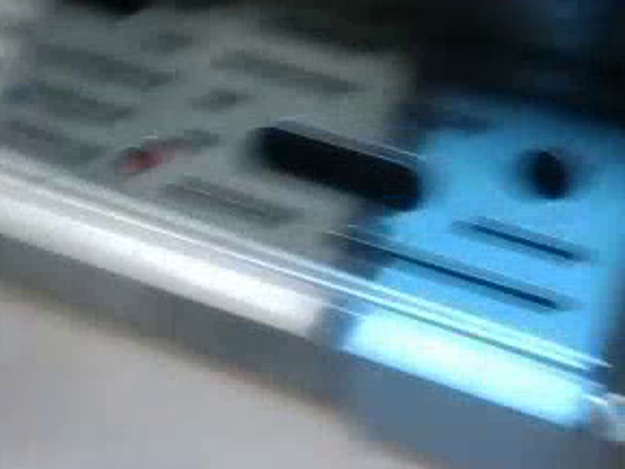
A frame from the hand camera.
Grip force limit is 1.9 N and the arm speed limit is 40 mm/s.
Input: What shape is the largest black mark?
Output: A long rounded slot
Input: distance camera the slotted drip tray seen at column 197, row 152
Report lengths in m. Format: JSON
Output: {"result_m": 0.387}
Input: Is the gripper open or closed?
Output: I can't tell, because no gripper is clearly visible in the photo.
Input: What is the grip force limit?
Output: The grip force limit is 1.9 N.
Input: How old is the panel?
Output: The photo can't tell me how old the panel is.
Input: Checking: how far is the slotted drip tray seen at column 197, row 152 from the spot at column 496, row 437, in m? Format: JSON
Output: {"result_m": 0.116}
